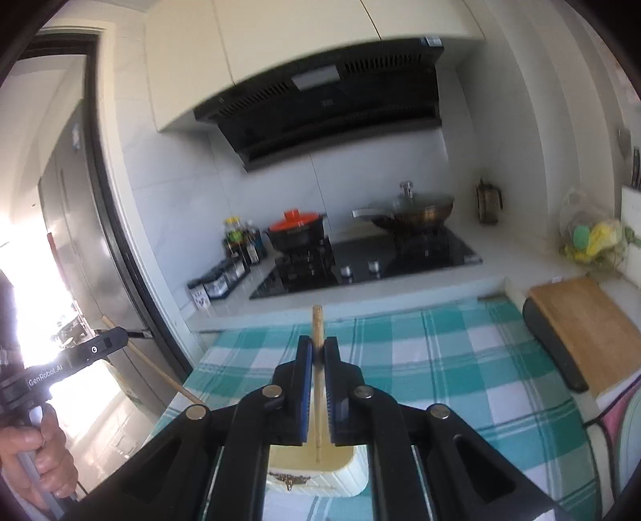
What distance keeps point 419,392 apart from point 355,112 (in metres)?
0.927

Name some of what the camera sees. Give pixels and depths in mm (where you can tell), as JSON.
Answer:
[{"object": "cream box", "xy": [321, 472], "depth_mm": 197}, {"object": "wooden cutting board", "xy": [589, 329]}]

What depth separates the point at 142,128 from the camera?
621 mm

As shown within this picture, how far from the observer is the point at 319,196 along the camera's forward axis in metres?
1.091

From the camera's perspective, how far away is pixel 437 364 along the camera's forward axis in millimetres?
423

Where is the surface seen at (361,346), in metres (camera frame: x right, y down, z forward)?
(0.104, 0.158, 0.544)

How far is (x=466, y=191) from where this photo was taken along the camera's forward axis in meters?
0.922

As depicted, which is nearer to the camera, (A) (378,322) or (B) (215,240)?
(A) (378,322)

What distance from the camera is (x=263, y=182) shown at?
3.631ft

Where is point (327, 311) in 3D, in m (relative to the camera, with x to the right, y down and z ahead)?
(0.031, 0.090, 0.649)

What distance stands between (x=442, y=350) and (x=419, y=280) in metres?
0.226

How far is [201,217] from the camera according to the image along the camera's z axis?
97.2 centimetres

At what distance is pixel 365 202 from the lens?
106.2cm

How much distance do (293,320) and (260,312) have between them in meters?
0.103

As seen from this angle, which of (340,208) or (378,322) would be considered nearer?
(378,322)

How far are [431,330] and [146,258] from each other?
85.2 centimetres

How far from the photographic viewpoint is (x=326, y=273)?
0.829m

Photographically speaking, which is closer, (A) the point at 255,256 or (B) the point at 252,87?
(B) the point at 252,87
